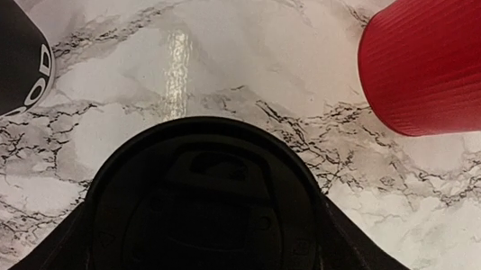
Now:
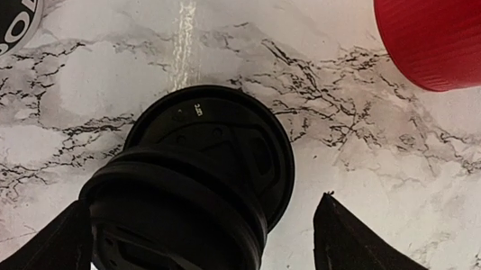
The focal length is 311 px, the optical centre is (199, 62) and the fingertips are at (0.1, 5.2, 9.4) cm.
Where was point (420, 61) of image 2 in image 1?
[400, 109]
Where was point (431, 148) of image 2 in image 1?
[410, 186]
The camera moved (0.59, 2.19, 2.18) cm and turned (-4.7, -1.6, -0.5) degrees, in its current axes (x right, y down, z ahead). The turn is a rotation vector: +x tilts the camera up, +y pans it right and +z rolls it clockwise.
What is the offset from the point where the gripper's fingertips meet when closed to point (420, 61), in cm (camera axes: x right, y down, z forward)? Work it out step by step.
In image 1: (400, 109)
Lens distortion: too large to triangulate
Depth ≈ 15.3 cm
Right of the camera ≈ 13.1 cm
Down from the camera ≈ 0.0 cm
Offset = (right, down, depth) - fingertips = (13.1, 0.0, 15.3) - (0.1, 5.2, 9.4) = (13.0, -5.2, 5.9) cm
Would closing now pinch that exact spot? no
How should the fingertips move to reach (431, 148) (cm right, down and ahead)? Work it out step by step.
In image 1: (410, 186)
Lens distortion: too large to triangulate
Depth ≈ 16.6 cm
Right of the camera ≈ 15.8 cm
Down from the camera ≈ 5.9 cm
Offset = (right, down, depth) - fingertips = (15.8, 5.9, 16.6) - (0.1, 5.2, 9.4) = (15.7, 0.7, 7.2) cm
Would closing now pinch that exact spot? no
